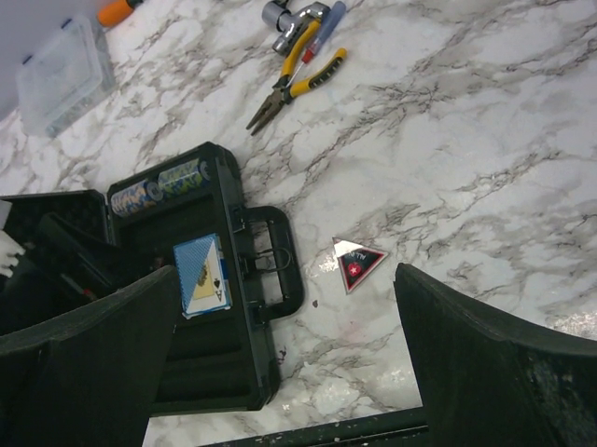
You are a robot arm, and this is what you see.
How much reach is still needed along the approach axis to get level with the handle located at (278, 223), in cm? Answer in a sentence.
Measured along the approach axis, the fingertips are short of the handle located at (278, 223) by 21.7 centimetres.
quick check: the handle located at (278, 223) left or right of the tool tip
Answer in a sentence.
From the hand's current position, the handle located at (278, 223) is to the left.
